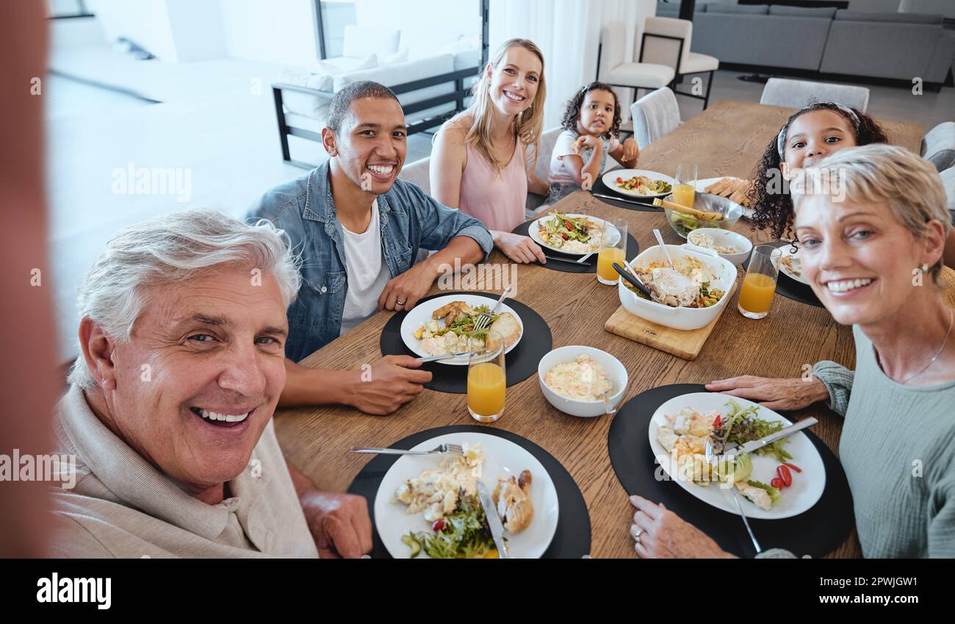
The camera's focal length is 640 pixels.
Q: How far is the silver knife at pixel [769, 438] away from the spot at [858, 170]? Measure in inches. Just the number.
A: 16.2
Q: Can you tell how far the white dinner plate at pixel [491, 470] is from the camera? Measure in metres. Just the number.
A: 0.949
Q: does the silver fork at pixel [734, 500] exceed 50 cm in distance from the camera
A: Yes.
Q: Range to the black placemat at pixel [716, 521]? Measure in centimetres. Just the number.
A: 89.2
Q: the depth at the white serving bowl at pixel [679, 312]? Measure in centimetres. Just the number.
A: 125.4
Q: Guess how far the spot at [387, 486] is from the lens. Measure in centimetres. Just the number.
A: 91.1
